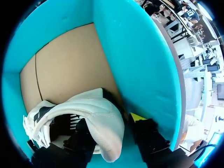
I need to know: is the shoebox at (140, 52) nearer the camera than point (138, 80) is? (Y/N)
Y
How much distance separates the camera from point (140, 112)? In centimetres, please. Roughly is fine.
about 9 centimetres
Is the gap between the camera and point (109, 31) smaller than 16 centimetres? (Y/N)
Y
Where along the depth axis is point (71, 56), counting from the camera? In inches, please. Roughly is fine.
about 5 inches
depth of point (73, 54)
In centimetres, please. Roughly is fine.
about 14 centimetres
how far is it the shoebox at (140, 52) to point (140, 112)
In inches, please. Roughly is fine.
about 3 inches
